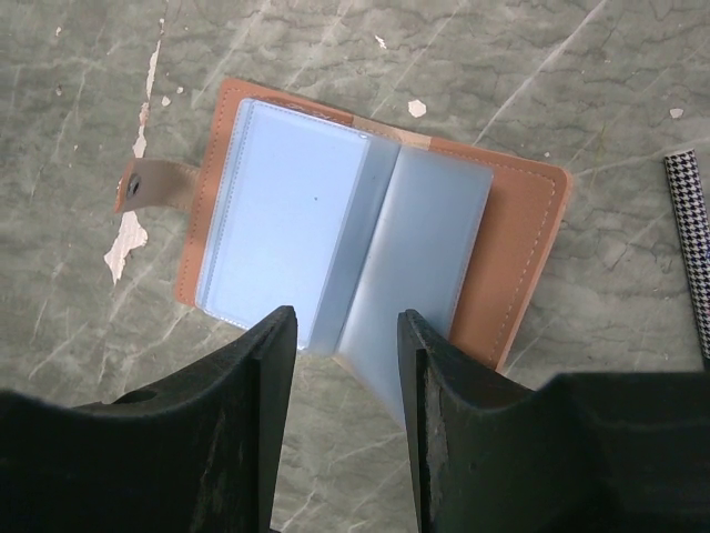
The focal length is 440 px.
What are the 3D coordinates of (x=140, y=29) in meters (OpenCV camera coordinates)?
(-0.097, -0.102, 0.188)

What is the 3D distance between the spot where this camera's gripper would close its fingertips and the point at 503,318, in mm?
50

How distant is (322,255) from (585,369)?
0.405ft

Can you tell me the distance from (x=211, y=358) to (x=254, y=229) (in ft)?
0.301

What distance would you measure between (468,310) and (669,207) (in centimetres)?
9.6

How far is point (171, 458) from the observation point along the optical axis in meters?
0.061

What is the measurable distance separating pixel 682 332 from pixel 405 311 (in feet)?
0.405

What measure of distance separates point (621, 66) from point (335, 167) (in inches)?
4.52

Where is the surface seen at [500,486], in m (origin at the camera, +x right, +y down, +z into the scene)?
(0.018, 0.029, 0.056)

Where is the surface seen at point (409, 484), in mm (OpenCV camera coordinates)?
(23, 108, 212)

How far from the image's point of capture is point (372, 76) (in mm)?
177

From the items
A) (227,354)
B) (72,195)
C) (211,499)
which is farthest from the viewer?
(72,195)

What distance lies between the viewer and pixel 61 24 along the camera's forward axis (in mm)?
193

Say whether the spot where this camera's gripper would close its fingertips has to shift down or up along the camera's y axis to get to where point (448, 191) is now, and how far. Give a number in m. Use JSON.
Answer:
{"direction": "up", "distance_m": 0.040}

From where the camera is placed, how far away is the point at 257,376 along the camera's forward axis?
0.354 feet

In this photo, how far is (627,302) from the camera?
0.588ft

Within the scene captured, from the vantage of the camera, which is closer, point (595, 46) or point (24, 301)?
point (595, 46)

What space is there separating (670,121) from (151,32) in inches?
8.48

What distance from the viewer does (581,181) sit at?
6.81 inches

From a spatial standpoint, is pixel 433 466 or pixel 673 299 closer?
pixel 433 466

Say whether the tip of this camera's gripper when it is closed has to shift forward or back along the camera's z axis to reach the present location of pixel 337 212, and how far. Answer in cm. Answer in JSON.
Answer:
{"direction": "forward", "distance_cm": 2.7}

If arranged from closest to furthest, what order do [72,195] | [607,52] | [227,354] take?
[227,354], [607,52], [72,195]

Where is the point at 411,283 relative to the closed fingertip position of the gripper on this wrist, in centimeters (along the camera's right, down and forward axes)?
(2.0, -1.0, 0.7)

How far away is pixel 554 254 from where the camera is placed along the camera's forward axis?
18.0 centimetres

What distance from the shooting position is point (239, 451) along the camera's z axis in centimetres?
9.3

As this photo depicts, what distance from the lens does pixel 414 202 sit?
0.155m

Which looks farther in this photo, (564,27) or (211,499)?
(564,27)
